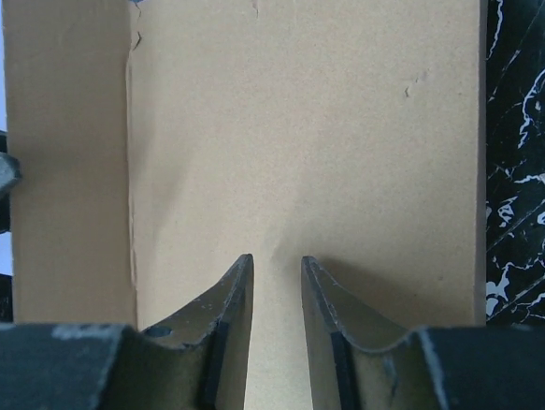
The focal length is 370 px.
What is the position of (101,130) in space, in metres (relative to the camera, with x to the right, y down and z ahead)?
(-0.099, -0.043, 0.215)

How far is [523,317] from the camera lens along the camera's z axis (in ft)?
0.48

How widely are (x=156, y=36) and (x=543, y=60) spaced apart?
0.652 ft

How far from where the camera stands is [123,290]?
0.716 feet

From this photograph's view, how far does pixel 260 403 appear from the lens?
16.1 centimetres

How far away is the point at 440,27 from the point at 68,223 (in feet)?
0.63

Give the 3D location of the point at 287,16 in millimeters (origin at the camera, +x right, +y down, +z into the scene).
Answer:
(7, -83, 163)

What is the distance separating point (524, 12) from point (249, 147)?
0.14m

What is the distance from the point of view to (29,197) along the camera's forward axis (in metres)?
0.18

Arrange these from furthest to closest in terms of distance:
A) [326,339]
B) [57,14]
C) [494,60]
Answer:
1. [57,14]
2. [494,60]
3. [326,339]

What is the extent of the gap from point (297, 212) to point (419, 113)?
0.192ft

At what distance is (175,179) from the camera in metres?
0.20

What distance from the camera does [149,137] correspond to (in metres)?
0.22

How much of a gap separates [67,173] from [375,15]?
169 millimetres

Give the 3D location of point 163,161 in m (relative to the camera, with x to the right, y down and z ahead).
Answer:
(-0.063, -0.025, 0.212)

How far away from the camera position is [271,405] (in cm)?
15.7

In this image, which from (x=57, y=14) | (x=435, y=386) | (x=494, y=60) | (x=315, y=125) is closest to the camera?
(x=435, y=386)

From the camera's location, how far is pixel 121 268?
0.717 ft

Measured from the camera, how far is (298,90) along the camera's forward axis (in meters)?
0.15

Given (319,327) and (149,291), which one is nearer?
(319,327)

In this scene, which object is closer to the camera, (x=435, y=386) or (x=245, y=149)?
(x=435, y=386)

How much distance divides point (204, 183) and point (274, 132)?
0.167 ft

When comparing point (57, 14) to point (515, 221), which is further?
point (57, 14)
